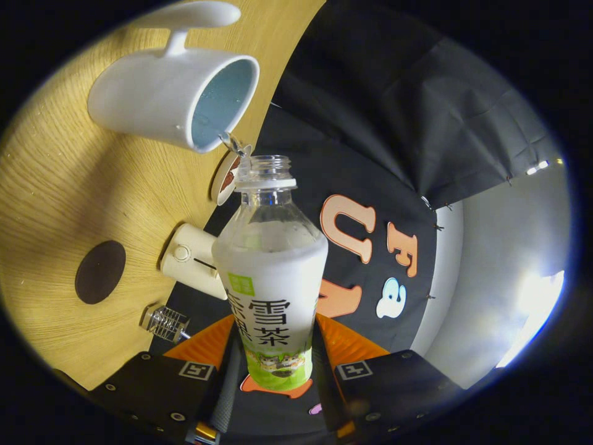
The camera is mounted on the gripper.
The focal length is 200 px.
Taking point column 223, row 204 as the reference, how far behind it is point column 396, row 148 in depth, in inches?
9.8
Guess how far point column 335, row 243 is from the lens. Answer in inches.
31.4
Could you estimate how far point column 363, row 172 is from the camera, in inches?
40.0
Along the viewing direction, how far away is point column 320, row 213, in inches?
32.2
